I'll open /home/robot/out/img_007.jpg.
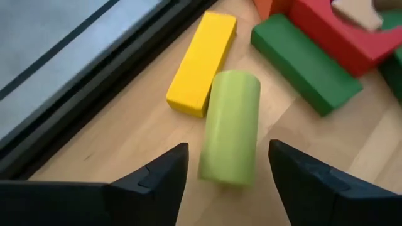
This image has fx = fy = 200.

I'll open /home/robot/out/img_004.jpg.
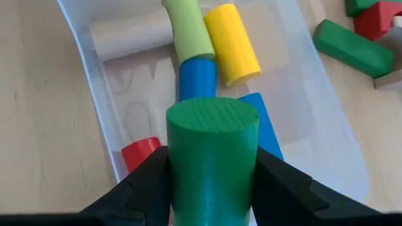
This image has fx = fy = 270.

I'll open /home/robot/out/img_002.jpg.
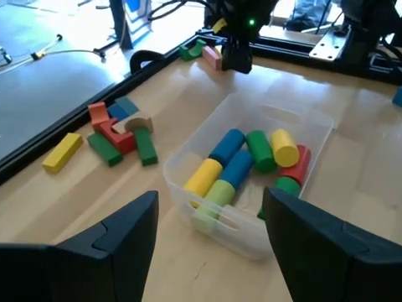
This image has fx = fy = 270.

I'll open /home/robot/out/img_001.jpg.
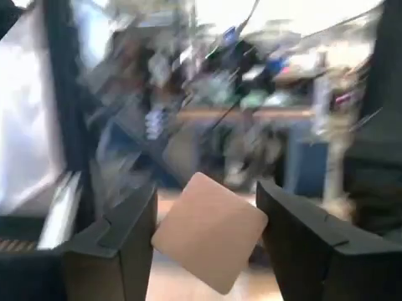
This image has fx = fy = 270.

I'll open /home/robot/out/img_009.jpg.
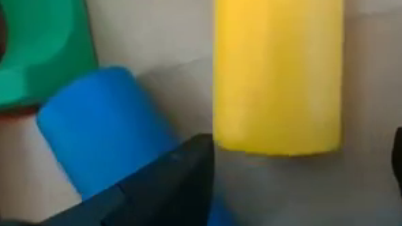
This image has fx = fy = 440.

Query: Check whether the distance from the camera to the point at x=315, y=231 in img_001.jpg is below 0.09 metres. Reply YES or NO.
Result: YES
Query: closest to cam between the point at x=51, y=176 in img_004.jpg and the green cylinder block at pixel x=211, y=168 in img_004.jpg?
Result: The green cylinder block at pixel x=211, y=168 in img_004.jpg
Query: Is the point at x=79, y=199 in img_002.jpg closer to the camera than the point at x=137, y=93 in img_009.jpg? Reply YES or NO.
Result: NO
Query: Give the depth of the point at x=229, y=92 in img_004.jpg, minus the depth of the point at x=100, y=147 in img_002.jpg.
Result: -0.174 metres
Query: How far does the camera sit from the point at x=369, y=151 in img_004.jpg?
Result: 0.258 metres
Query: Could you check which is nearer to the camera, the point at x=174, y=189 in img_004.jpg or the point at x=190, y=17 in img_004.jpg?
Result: The point at x=174, y=189 in img_004.jpg
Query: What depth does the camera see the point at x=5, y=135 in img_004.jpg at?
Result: 0.197 metres
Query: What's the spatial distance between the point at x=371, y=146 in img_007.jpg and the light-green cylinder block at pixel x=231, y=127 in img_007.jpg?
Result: 0.089 metres
